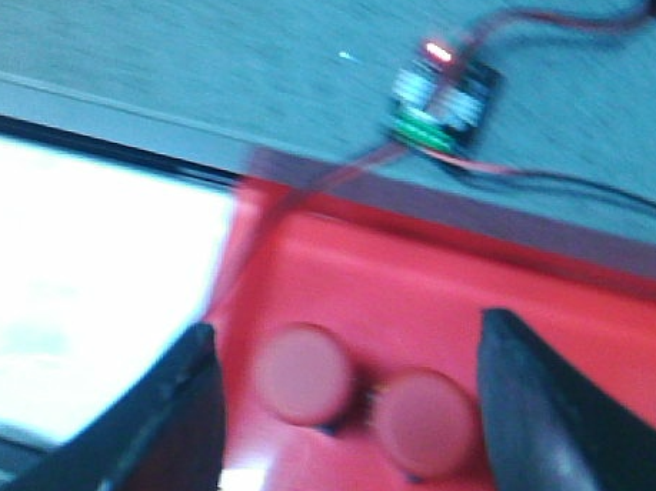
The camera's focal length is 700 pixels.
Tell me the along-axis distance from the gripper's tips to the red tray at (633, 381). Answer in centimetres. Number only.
18.6

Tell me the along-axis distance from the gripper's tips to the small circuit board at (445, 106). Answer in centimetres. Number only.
16.8

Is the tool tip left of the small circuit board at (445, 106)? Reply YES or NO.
YES.

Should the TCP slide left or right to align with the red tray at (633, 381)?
right

